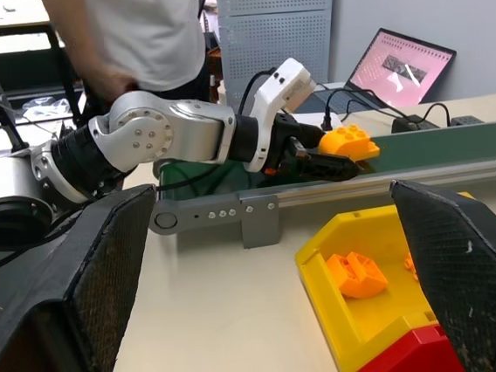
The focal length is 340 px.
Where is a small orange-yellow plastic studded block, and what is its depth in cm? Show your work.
Location: (347, 141)
Edges: (324, 135), (379, 149)
Span in pixels = √((379 − 324)² + (149 − 135)²) = 57 px
Real span ≈ 6.2 cm
Depth = focal length × real span ÷ span in pixels = 340 × 6.2 ÷ 57 = 37.0 cm
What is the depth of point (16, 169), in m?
0.31
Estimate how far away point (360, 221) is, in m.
0.31
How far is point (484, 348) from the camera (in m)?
0.07
